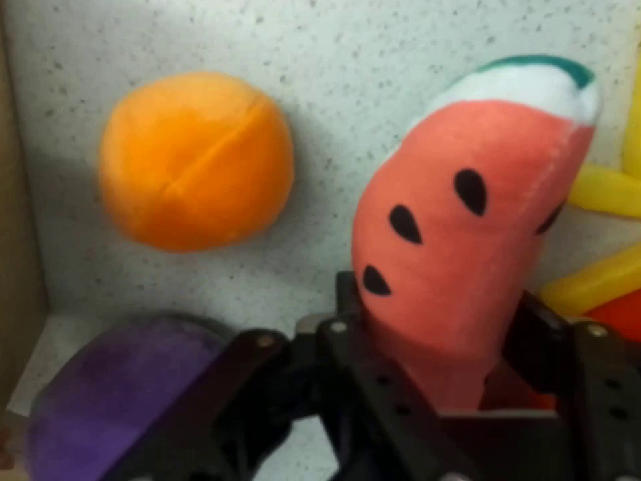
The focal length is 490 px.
Measured from the camera, the spot at pixel <87, 159> is 178 millimetres away.
In the real scene, the spot at pixel <45, 39> and the spot at pixel <628, 76> are separated by 184 millimetres, point to point.
The spot at pixel <628, 76> has a depth from the camera of 145 millimetres.
distance from the spot at pixel <545, 395> to the spot at pixel <596, 67> is roughly 99 millimetres
The estimated distance from the spot at pixel <87, 159> to the spot at pixel <507, 89> is 145 millimetres.
